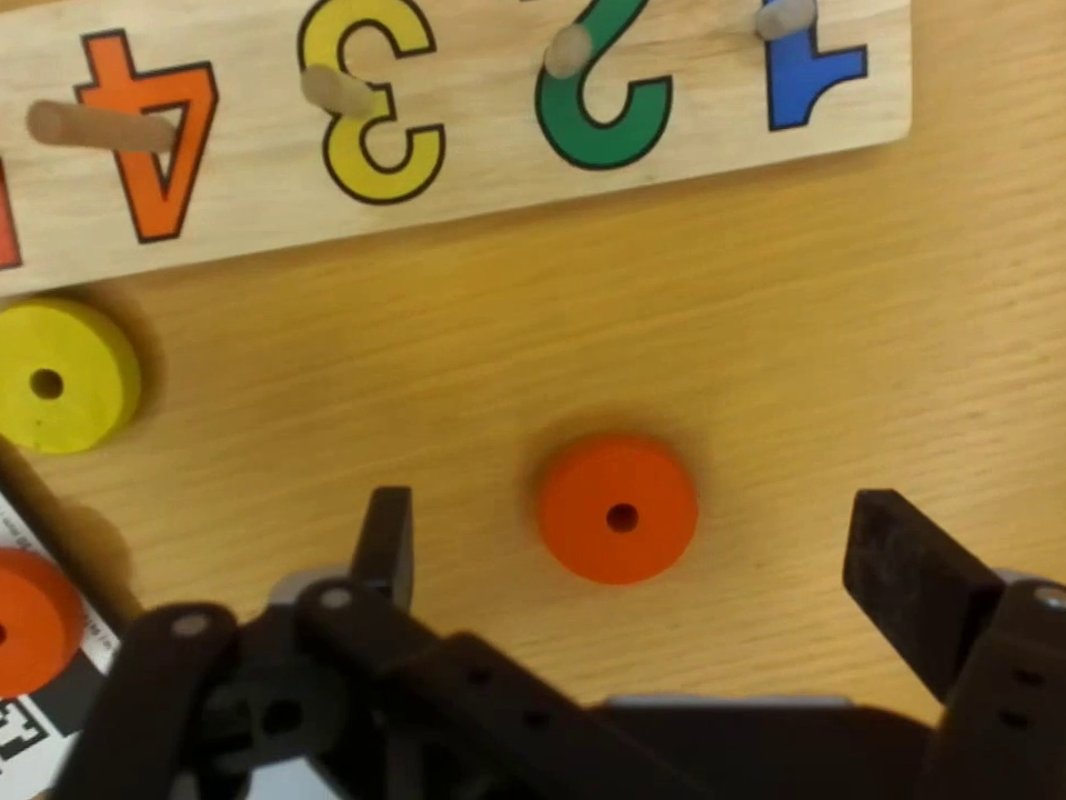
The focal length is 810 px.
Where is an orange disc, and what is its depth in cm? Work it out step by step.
Pixel: (616, 512)
Edge pixels: (537, 510), (697, 510)
Apparent size = 697 − 537 = 160 px
True size ≈ 3.7 cm
Distance = focal length × true size ÷ apparent size = 810 × 3.7 ÷ 160 = 18.7 cm
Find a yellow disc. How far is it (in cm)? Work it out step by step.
Pixel: (54, 370)
Edge pixels: (54, 299), (54, 452)
Apparent size = 452 − 299 = 153 px
True size ≈ 3.6 cm
Distance = focal length × true size ÷ apparent size = 810 × 3.6 ÷ 153 = 19.1 cm
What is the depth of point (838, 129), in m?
0.162
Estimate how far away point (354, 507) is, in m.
0.202
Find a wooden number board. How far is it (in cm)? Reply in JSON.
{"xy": [695, 101], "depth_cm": 16.1}
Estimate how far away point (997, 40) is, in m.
0.167
